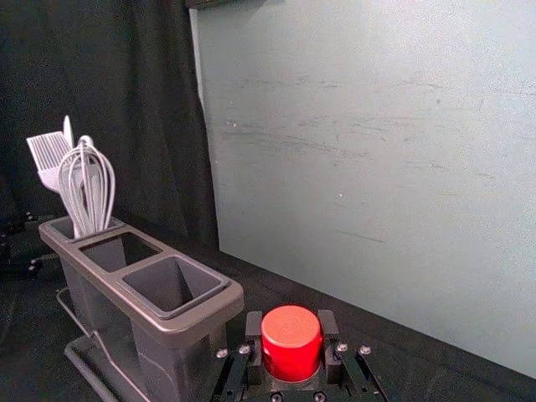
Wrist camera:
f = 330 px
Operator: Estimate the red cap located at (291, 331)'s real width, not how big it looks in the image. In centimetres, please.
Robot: Maybe 2.5 cm.
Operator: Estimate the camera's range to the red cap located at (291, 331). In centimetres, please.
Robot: 14.4 cm or so.
